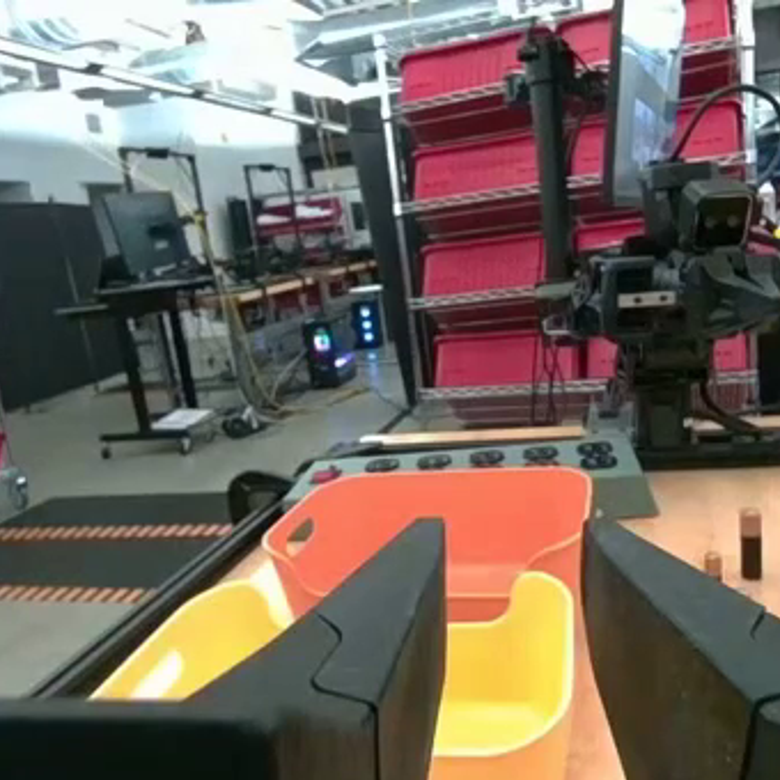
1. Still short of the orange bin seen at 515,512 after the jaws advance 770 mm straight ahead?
no
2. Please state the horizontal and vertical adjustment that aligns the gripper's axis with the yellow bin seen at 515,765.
Aligning the claw with the yellow bin seen at 515,765 in the tool frame takes 0.009 m right and 0.146 m down.
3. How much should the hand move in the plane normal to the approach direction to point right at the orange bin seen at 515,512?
Move the gripper 0.030 m right and 0.195 m down.
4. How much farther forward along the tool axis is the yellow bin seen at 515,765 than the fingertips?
0.106 m from the fingertips.
